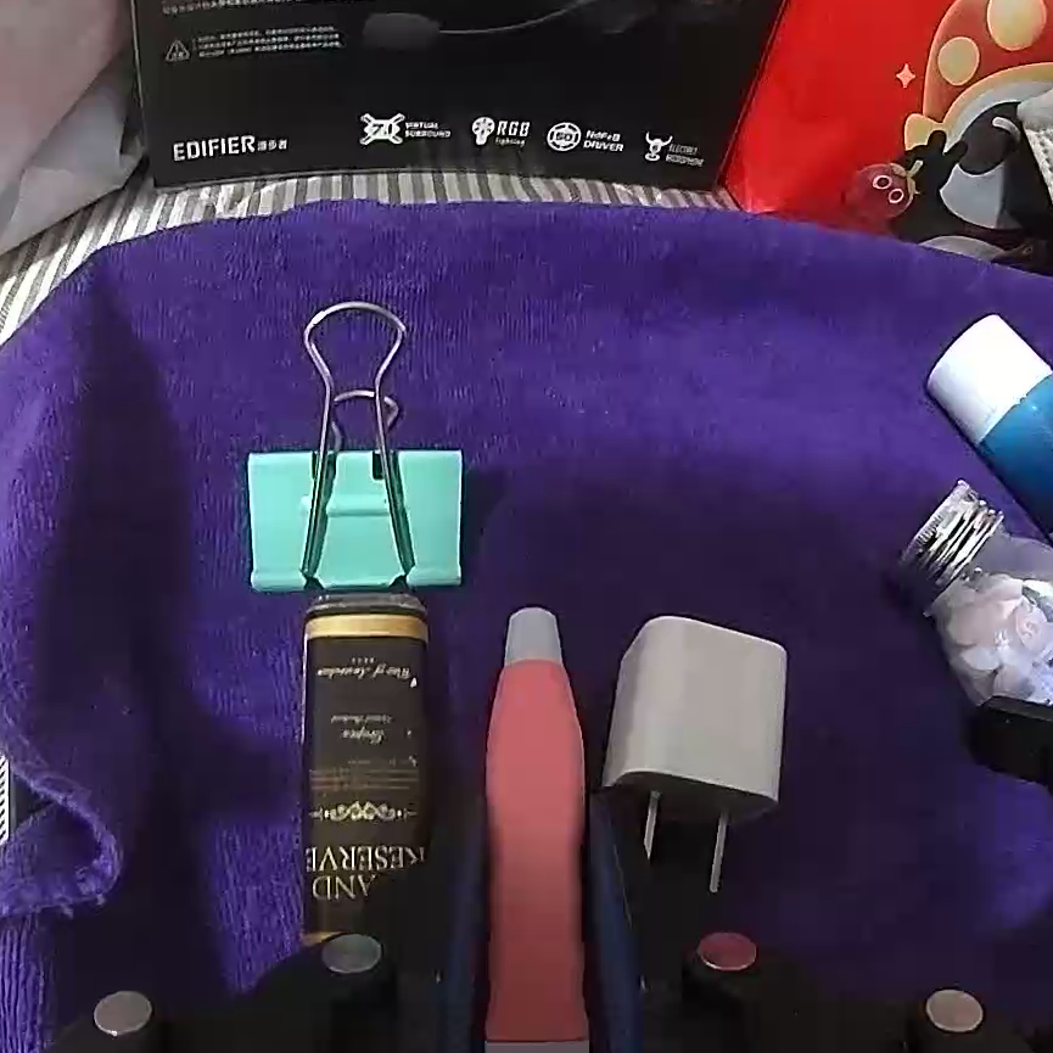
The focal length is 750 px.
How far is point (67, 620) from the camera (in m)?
0.10
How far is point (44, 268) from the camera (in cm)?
18.4
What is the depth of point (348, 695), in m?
0.12
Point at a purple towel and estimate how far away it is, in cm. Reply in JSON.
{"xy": [668, 408], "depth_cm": 18.2}
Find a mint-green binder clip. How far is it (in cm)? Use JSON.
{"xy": [358, 524], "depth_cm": 13.8}
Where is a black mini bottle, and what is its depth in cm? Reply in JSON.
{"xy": [367, 761], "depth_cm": 12.1}
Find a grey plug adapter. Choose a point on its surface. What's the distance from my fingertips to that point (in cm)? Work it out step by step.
Where the fingertips would meet: at (531, 812), depth ≈ 13.1 cm
Grey plug adapter: at (699, 712), depth ≈ 11.7 cm
Forward = object depth − fingertip depth = 11.7 − 13.1 = -1.4 cm
Right of the fingertips ≈ 2.7 cm
Down from the fingertips ≈ -2.0 cm
Straight-line distance = √(forward² + right² + down²) = √((-1.4)² + 2.7² + (-2.0)²) = 3.6 cm
